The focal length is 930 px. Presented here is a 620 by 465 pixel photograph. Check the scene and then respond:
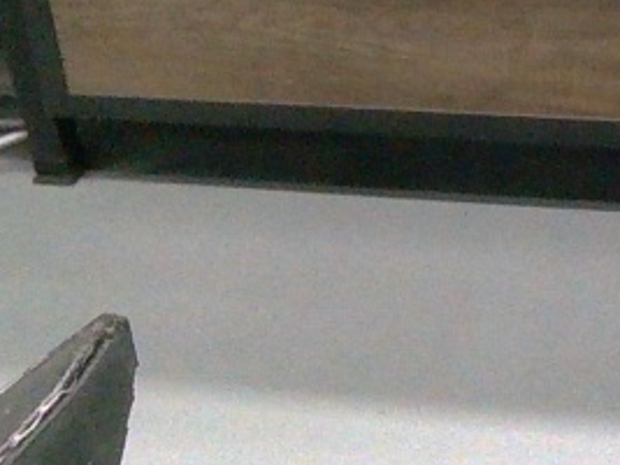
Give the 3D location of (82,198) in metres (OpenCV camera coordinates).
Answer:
(-0.248, -0.040, 1.073)

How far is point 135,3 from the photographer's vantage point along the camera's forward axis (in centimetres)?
90.8

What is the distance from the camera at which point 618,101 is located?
850mm

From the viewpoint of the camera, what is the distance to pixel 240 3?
880 mm

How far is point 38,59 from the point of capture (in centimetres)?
98.0

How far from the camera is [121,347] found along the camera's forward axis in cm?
10.3

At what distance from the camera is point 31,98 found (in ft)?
3.34

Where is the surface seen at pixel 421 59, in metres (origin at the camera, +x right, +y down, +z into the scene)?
(0.106, -0.166, 0.872)

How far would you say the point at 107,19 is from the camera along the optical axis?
928mm

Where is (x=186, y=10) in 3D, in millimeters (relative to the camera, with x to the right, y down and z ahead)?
(-117, -214, 900)

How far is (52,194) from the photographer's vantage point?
1.09 meters

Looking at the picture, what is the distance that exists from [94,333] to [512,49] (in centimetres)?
79.6

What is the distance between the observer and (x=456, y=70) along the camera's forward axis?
87.0cm
